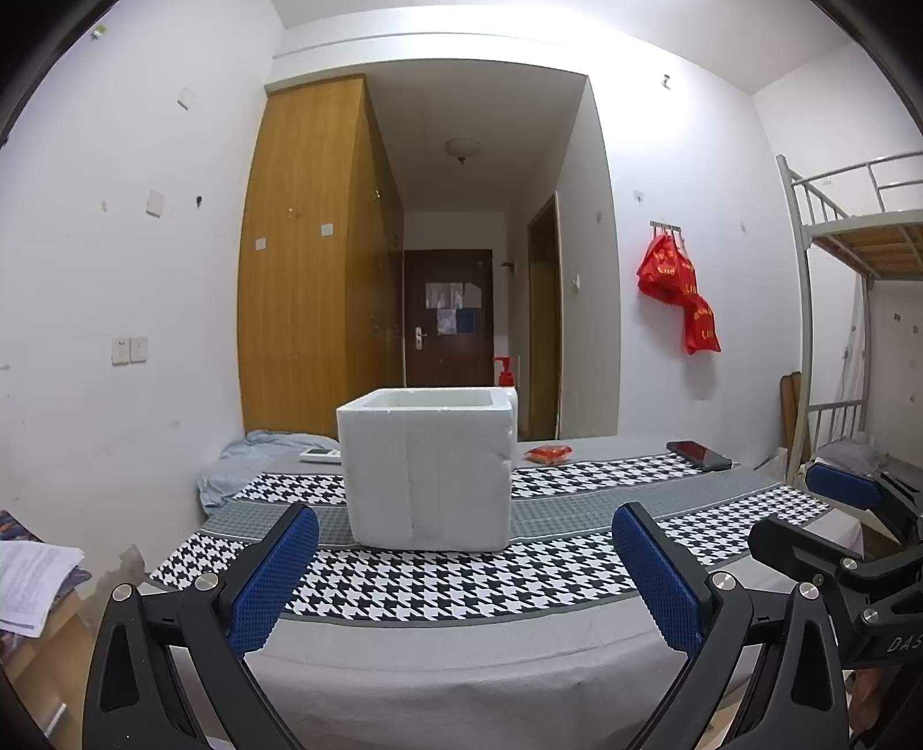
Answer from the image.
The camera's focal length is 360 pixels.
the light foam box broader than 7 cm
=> yep
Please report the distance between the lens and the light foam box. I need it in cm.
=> 34.9
